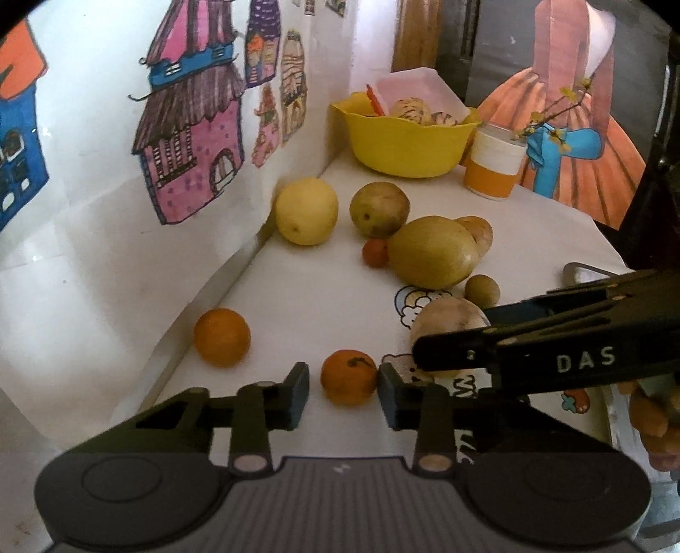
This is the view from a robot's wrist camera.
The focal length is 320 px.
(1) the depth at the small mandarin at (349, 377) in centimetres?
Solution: 14.7
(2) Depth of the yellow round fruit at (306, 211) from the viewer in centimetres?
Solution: 24.2
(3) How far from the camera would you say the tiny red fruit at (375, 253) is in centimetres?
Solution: 24.6
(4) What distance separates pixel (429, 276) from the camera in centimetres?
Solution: 22.0
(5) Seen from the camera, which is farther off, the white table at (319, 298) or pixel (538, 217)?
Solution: pixel (538, 217)
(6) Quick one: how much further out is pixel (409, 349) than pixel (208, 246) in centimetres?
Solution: 3.1
